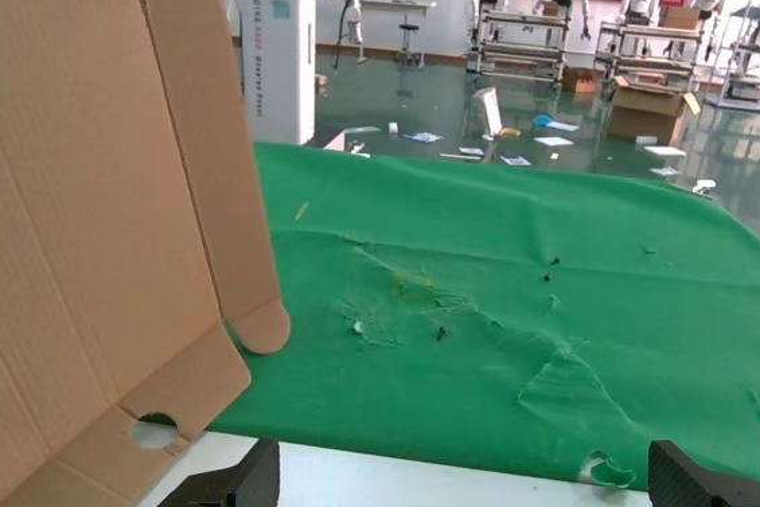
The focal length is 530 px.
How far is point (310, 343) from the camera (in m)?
0.392
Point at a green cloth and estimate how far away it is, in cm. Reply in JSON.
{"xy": [669, 328], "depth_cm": 44.1}
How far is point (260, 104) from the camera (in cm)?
245.6
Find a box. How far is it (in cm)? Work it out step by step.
Position in the image: (644, 110)
Opposite edges: (613, 105), (683, 118)
Span in the image = sqrt((683 - 613)**2 + (118 - 105)**2) = 71 px
Actual span ~ 55.7 cm
Distance = focal length * actual span / span in the image = 530 * 55.7 / 71 = 415.8 cm
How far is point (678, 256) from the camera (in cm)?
56.7
